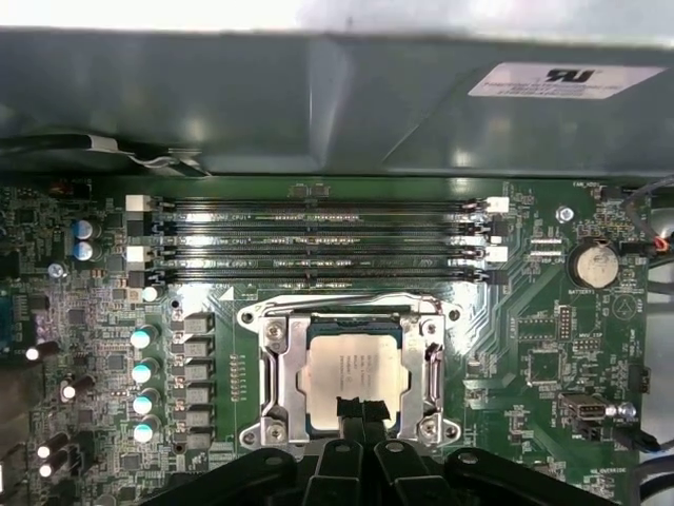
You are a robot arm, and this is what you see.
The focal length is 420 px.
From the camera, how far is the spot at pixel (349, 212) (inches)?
7.4
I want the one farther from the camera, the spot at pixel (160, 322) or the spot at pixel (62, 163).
spot at pixel (160, 322)
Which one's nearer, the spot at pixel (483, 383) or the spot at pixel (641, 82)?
spot at pixel (641, 82)
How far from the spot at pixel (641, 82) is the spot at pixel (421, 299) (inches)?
4.9
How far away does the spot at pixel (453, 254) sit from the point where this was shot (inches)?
7.5
